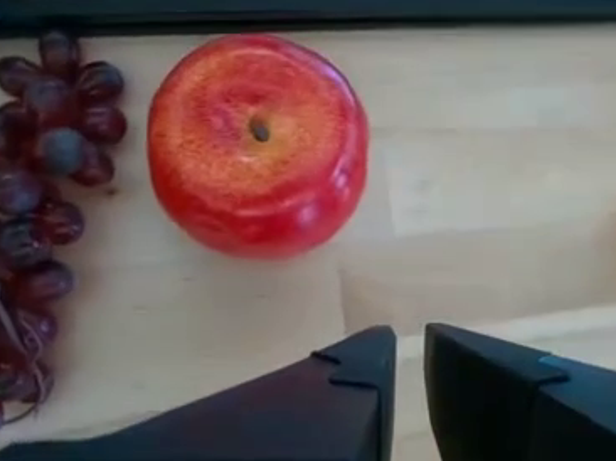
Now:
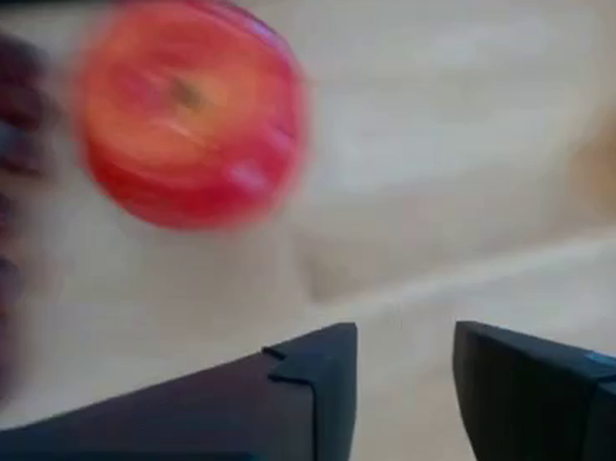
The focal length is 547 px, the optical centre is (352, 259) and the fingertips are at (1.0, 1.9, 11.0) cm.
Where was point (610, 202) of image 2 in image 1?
out of view
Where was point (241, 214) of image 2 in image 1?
[295, 247]
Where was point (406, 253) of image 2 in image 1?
[448, 299]
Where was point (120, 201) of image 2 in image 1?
[182, 223]
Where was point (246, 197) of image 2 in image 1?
[302, 231]
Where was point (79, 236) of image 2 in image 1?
[139, 252]
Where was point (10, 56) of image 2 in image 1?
[101, 79]
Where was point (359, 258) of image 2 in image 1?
[403, 299]
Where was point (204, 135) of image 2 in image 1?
[270, 169]
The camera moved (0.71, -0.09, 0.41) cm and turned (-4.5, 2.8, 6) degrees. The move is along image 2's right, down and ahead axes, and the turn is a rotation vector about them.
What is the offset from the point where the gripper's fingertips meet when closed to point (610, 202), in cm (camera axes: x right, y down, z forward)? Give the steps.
In image 1: out of view, so can't triangulate
Depth by eye: about 29.0 cm
Right of the camera = (x - centre x) * depth / focal length = (610 - 352) * 29.0 / 547 = 13.7 cm
Down from the camera = (y - centre y) * depth / focal length = (202 - 259) * 29.0 / 547 = -3.0 cm
Offset = (right, down, depth) - fingertips = (13.7, -3.0, 29.0) - (1.0, 1.9, 11.0) = (12.7, -4.9, 18.0) cm
Is that point where the fingertips would close? no
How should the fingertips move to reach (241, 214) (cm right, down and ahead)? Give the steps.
In image 1: (295, 247)
Lens distortion: small
With the camera's turn undone = (295, 247) rotated by (4.5, -2.8, -6) degrees = (264, 211)
Shift in x = 264 - 241 = 23 px
Pixels from centre = 264 - 352 = -88 px
Depth = (focal length * move right - pixels from centre * move ahead) / shift = (547 * 0.71 - (-88) * 0.41) / 23 = (388.37 - (-36.08)) / 23 = 424.45 / 23 = 18.5 cm
Right of the camera = (x - centre x) * depth / focal length = (241 - 352) * 18.5 / 547 = -3.8 cm
Down from the camera = (y - centre y) * depth / focal length = (214 - 259) * 18.5 / 547 = -1.5 cm
Offset = (right, down, depth) - fingertips = (-3.8, -1.5, 18.5) - (1.0, 1.9, 11.0) = (-4.8, -3.4, 7.5) cm
Is that point where the fingertips would close? no
